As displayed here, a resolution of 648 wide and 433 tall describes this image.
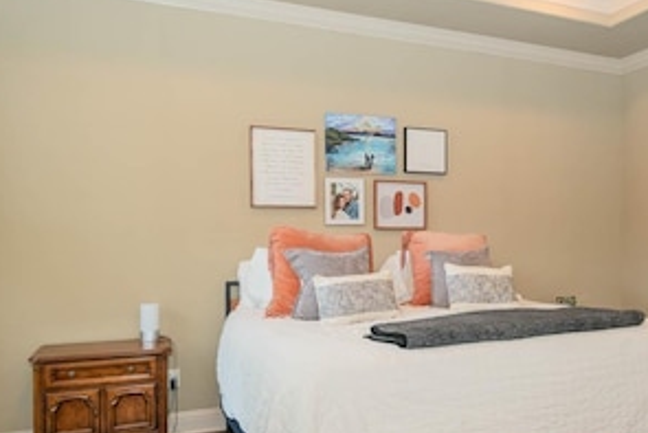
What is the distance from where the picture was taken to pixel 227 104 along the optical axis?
4210 mm

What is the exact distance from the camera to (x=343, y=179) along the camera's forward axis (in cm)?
437

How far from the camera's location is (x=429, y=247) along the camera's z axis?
3.98 m

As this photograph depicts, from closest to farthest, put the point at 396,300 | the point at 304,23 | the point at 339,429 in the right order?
1. the point at 339,429
2. the point at 396,300
3. the point at 304,23

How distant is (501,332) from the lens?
240 cm

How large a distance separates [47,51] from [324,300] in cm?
210

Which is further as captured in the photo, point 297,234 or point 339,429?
point 297,234

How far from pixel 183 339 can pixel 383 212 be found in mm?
1521

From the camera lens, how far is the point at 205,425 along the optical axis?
13.3 feet

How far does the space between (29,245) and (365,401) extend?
253 centimetres

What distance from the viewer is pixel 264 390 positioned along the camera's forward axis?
8.12 feet

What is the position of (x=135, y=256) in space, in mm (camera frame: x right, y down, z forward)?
(-1059, 248, 4029)

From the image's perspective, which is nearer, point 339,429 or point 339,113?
point 339,429

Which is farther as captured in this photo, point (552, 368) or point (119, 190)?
point (119, 190)

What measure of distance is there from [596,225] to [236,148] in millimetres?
2904

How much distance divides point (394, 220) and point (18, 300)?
225 cm

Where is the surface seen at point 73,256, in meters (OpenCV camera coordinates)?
(-1.36, 0.24, 3.96)

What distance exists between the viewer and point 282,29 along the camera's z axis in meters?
4.33

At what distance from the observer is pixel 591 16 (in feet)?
13.9

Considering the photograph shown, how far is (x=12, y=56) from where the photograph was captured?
3963mm

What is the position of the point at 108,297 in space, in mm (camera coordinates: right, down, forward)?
(-1190, 485, 3973)

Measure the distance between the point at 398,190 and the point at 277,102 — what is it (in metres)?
0.98

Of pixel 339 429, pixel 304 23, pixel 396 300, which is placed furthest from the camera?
pixel 304 23
